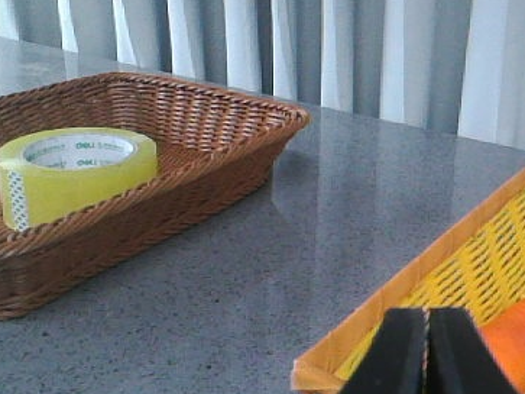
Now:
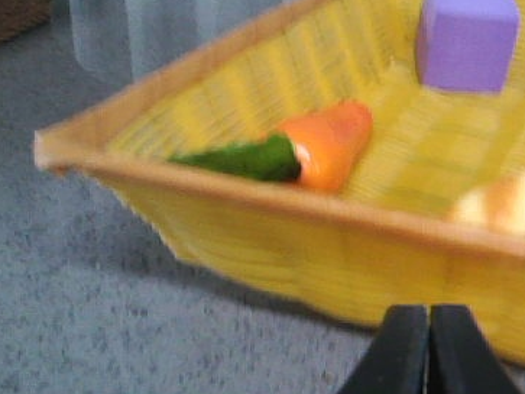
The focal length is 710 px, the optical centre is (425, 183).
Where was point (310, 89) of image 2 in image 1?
[491, 286]
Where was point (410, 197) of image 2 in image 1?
out of view
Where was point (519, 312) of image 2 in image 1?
out of view
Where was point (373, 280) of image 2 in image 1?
out of view
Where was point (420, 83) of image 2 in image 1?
out of view
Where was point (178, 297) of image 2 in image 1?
out of view
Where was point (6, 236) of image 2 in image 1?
out of view
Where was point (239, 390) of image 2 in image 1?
out of view
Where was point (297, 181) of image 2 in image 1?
out of view
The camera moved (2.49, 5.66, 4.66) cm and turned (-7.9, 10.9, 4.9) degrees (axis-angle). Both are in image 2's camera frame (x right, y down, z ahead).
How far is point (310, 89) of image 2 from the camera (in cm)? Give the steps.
Match in image 1: (491, 286)
Lens distortion: small
With the camera's turn undone = (491, 286) rotated by (7.9, -10.9, -4.9) degrees = (360, 187)
Shift in y = 187 - 89 = 98 px
Pixels from centre = 187 - 183 = 4 px
Depth = (focal length · move down - pixels from centre · move ahead) / shift = (710 · 5.66 - 4 · 4.66) / 98 = (4018.6 - 18.64) / 98 = 3999.96 / 98 = 40.8 cm
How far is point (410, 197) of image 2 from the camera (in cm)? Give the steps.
Match in image 1: out of view, so can't triangulate
Depth ≈ 37.4 cm
